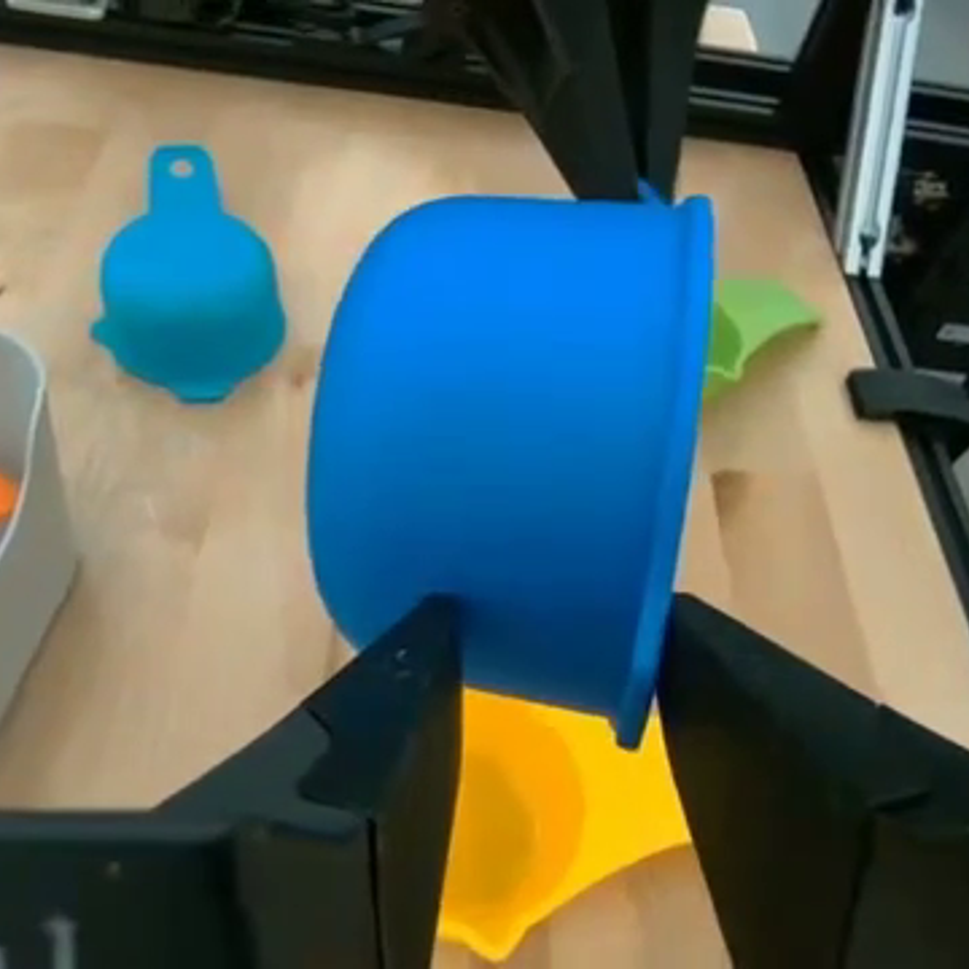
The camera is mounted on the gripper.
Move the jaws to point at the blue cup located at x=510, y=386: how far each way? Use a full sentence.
In the wrist camera view, aligning the jaws with the blue cup located at x=510, y=386 takes a move of 0.2 inches left and 1.3 inches up.

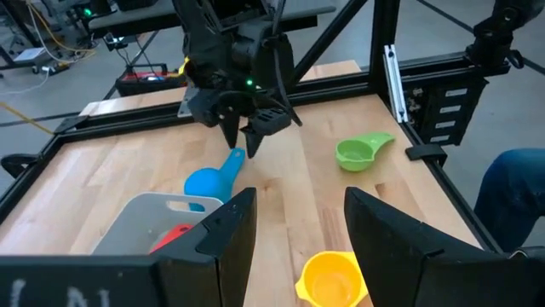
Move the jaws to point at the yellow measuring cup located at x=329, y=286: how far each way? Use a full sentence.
In the wrist camera view, aligning the jaws with the yellow measuring cup located at x=329, y=286 takes a move of 2.1 inches right and 7.5 inches down.

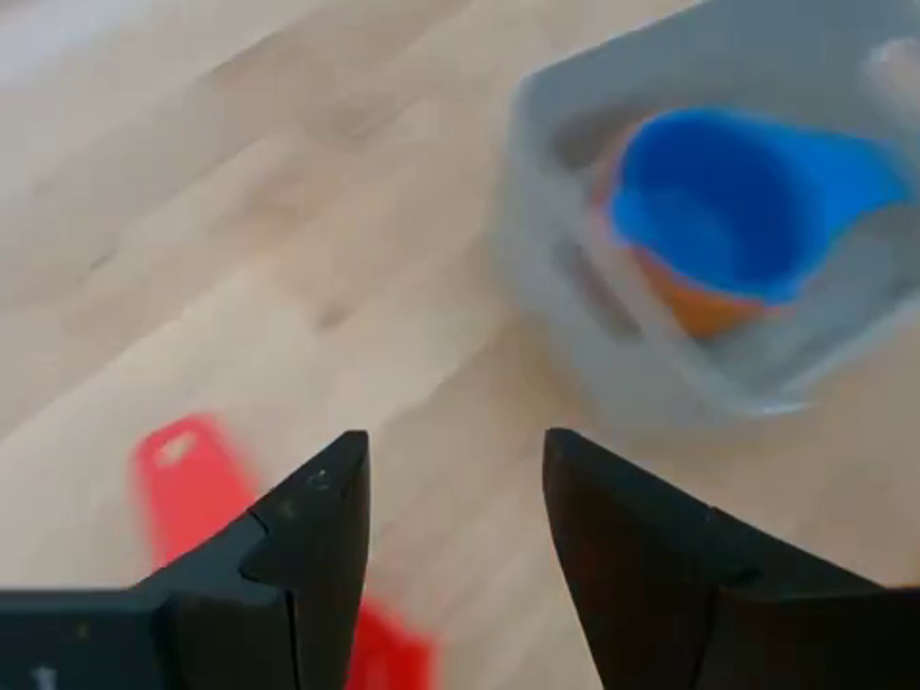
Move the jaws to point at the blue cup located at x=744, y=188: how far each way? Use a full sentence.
In the wrist camera view, aligning the jaws with the blue cup located at x=744, y=188 takes a move of 4.9 inches right and 1.3 inches up.

